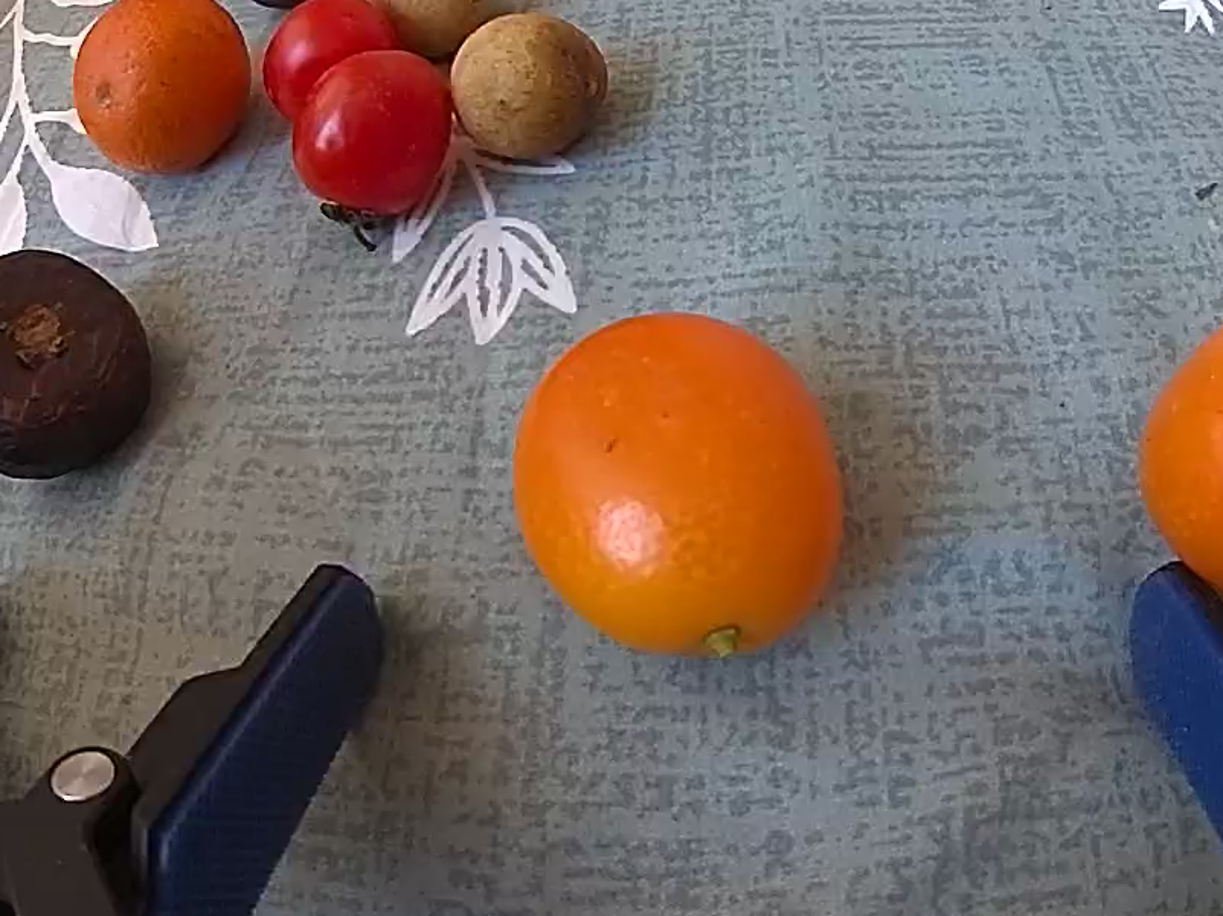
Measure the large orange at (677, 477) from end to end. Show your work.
Real size ≈ 3.8 cm
Edge pixels: (677, 313), (677, 651)
Size in pixels = 651 - 313 = 338 px
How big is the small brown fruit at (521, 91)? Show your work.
Real size ≈ 2.5 cm
Edge pixels: (490, 151), (560, 19)
Size in pixels = √((560 - 490)² + (151 - 19)²) = 149 px
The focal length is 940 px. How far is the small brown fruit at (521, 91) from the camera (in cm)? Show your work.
Depth = focal length × real size / size in pixels = 940 × 2.5 / 149 = 15.8 cm
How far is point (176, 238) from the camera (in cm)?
15.9
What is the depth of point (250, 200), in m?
0.162
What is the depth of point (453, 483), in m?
0.125
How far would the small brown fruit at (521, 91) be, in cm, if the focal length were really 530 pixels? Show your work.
Depth = focal length × real size / size in pixels = 530 × 2.5 / 149 = 8.9 cm
